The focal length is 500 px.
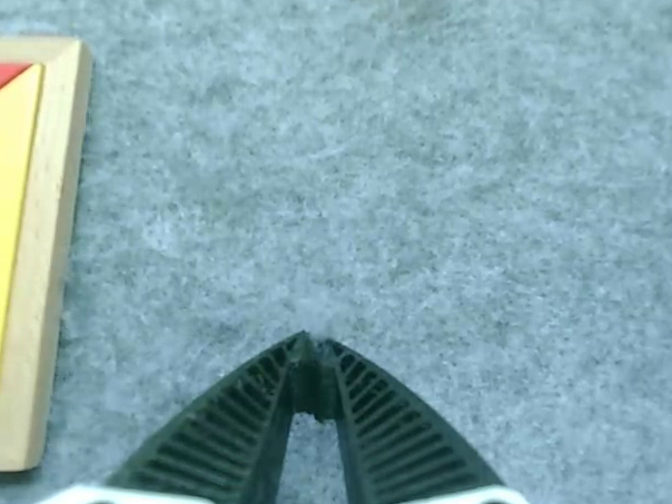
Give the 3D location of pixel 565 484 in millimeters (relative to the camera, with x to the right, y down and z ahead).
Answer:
(62, 63, 134)

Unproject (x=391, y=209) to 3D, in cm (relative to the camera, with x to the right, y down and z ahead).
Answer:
(1.7, -1.3, 15.1)

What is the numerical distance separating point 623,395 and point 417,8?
0.135m

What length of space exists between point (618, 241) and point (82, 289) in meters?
0.156

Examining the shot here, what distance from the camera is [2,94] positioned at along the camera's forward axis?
14.5 cm

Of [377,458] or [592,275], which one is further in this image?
[592,275]

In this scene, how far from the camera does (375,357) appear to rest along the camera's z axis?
5.56 inches

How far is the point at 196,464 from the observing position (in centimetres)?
8.6

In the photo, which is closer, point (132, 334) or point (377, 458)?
point (377, 458)

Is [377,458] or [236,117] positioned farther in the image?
[236,117]

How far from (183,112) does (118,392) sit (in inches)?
3.26

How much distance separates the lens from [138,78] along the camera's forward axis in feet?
0.515

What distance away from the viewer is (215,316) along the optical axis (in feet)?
0.464

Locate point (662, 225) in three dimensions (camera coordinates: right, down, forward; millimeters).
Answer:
(99, -8, 150)

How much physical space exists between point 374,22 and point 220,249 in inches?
3.50

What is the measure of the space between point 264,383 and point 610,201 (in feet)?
0.382

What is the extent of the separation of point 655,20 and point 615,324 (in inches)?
4.16

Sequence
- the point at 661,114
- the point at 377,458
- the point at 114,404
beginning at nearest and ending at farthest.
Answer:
1. the point at 377,458
2. the point at 114,404
3. the point at 661,114

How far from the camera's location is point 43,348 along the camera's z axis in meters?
0.134

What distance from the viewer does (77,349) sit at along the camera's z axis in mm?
139

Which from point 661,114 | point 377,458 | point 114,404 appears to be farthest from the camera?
point 661,114

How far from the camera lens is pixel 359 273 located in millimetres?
146

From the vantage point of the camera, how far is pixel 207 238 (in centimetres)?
14.6
